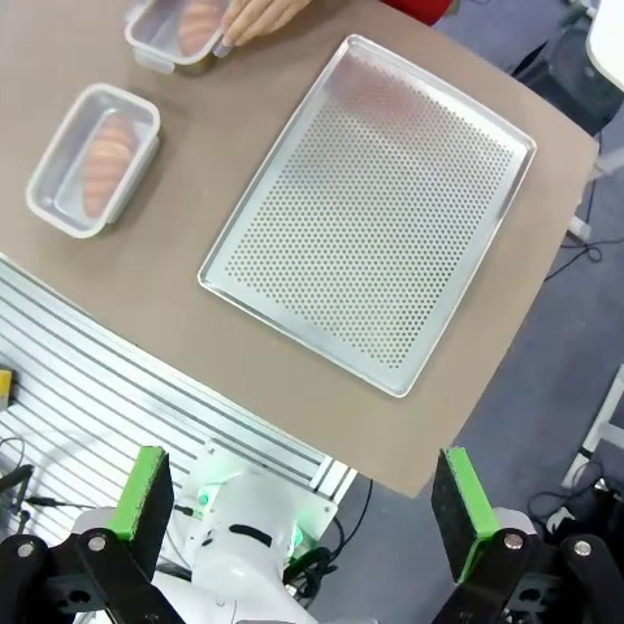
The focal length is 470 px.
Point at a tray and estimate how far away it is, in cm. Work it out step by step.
Location: (368, 213)
Edges: (268, 152), (476, 272)
Apparent size = √((476 - 268)² + (272 - 152)²) = 240 px
Physical size ≈ 31.2 cm
Distance = focal length × physical size / apparent size = 470 × 31.2 / 240 = 61.1 cm
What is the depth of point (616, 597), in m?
0.066
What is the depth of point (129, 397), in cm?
73.8
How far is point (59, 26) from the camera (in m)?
0.570
